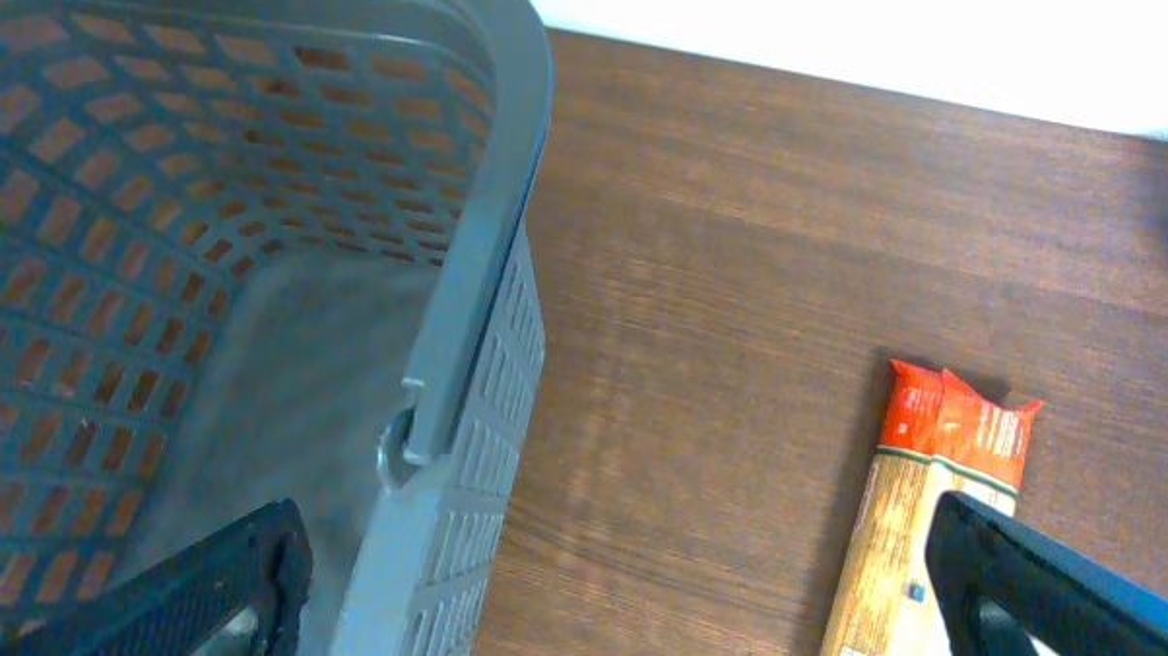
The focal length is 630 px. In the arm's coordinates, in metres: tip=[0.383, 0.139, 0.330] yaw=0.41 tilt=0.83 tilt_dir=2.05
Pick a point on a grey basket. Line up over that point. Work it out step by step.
Grey basket: pixel (274, 113)
Spot straight below the gripper: (658, 550)
Offset right in the picture ≈ -0.188 m
Offset up in the picture ≈ 0.202 m
Picture right, in the arm's axes = (cos(yaw), sin(yaw)) = (cos(0.41), sin(0.41)) = (0.917, 0.399)
Picture up, in the arm's axes = (-sin(yaw), cos(yaw)) = (-0.399, 0.917)
Move = offset right · picture right + offset up · picture up = -0.188 · (0.917, 0.399) + 0.202 · (-0.399, 0.917) = (-0.253, 0.110) m
New position = tip + move = (0.383, 0.139) + (-0.253, 0.110) = (0.130, 0.249) m
Distance to move = √((-0.253)² + 0.110²) = 0.276 m
Already lined up (within 0.02 m)? 0.276 ≥ 0.02, so no
